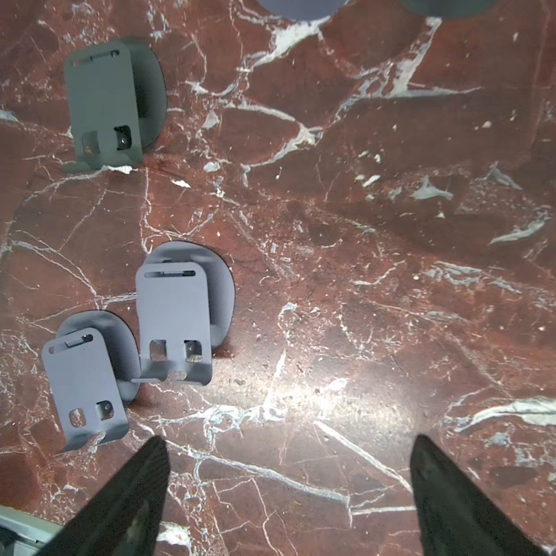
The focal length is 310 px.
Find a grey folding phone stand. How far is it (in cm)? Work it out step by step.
Position in the image: (116, 89)
Endpoints: (69, 105), (166, 107)
Size in pixels = √((166 - 69)² + (107 - 105)²) = 97 px
Real size ≈ 7.2 cm
Distance = focal length · real size / size in pixels = 310 · 7.2 / 97 = 23.0 cm
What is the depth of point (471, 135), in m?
0.20
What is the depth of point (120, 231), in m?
0.26
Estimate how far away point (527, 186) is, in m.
0.20
